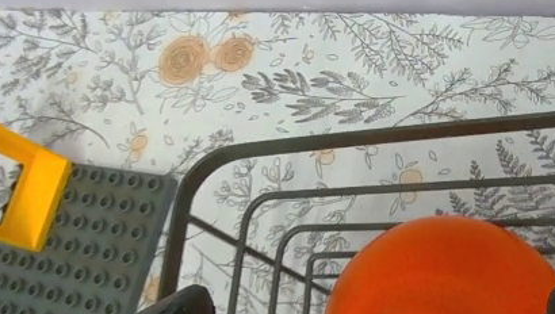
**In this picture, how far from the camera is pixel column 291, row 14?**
16.1 inches

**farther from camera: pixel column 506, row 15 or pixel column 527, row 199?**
pixel column 506, row 15

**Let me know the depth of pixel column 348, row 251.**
12.5 inches

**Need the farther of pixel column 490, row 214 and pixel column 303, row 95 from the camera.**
pixel column 303, row 95

